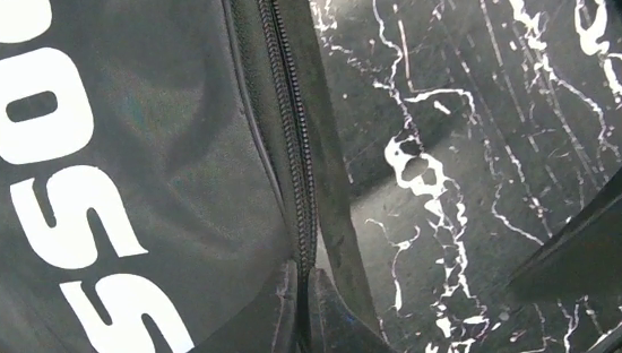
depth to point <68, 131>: 22.7 cm.
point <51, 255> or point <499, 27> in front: Point <51, 255>.
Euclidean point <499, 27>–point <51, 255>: 25.7 cm.
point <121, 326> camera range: 24.5 cm.
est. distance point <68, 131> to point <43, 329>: 10.0 cm.
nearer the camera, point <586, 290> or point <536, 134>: Point <586, 290>.
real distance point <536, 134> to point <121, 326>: 25.1 cm.
